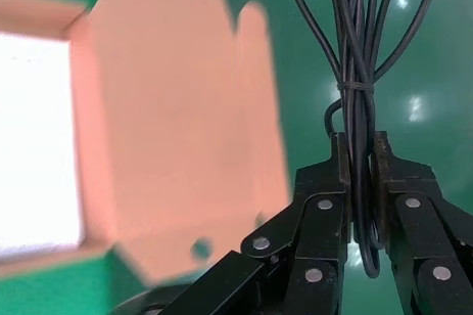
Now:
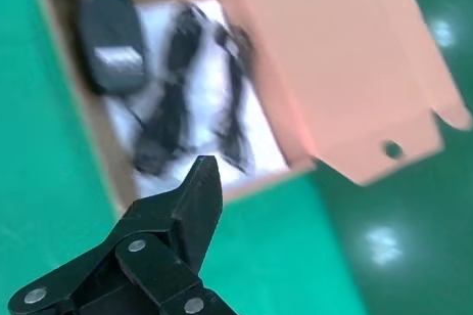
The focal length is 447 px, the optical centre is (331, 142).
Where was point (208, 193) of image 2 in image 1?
on the gripper
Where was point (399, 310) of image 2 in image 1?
out of view
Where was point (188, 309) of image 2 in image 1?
on the gripper
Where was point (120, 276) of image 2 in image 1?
on the gripper
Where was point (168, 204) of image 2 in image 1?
on the gripper
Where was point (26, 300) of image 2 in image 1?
on the gripper
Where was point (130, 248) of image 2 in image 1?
on the gripper
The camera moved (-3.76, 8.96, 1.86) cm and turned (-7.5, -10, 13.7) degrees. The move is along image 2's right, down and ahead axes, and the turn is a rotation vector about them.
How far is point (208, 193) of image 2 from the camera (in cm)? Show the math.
Match in image 1: it moves with the camera, so can't triangulate
Depth by eye: about 13.3 cm
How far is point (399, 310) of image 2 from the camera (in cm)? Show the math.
Match in image 1: out of view, so can't triangulate
Depth by eye: about 54.8 cm
